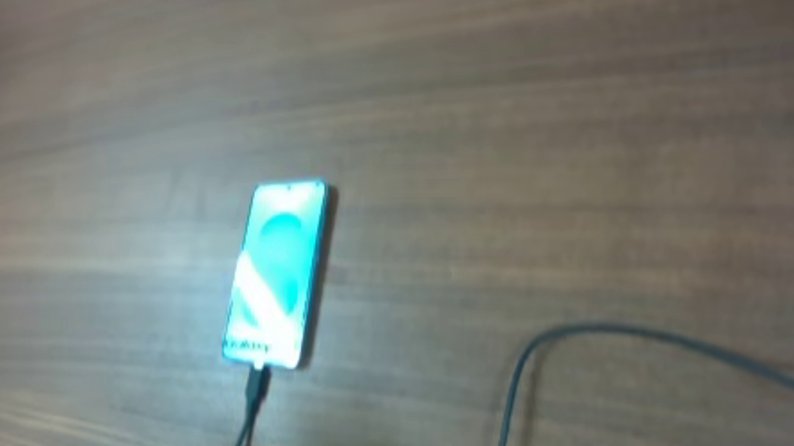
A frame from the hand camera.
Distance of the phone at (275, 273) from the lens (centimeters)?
approx. 44.6 centimeters
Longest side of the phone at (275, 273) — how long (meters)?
approx. 0.148 meters
